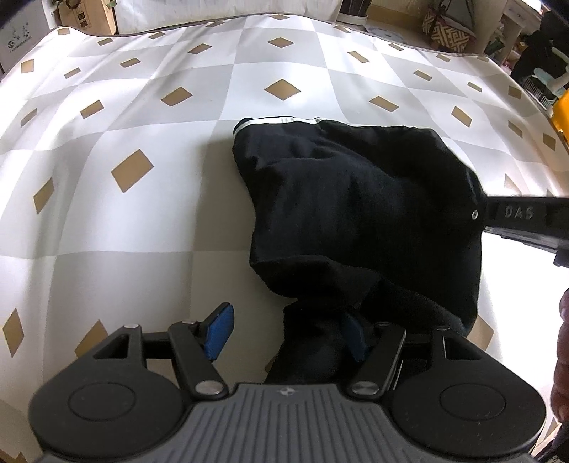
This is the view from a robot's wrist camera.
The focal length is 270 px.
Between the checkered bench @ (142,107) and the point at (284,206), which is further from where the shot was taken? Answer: the checkered bench @ (142,107)
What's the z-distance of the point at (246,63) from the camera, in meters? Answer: roughly 0.391 meters
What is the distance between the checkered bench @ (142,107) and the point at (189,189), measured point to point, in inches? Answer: roughly 9.1 inches
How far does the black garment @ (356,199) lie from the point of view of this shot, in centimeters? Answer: roughly 18.1 centimeters
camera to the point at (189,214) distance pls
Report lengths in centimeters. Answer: roughly 22.7 centimeters
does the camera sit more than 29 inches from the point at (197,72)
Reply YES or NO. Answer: NO
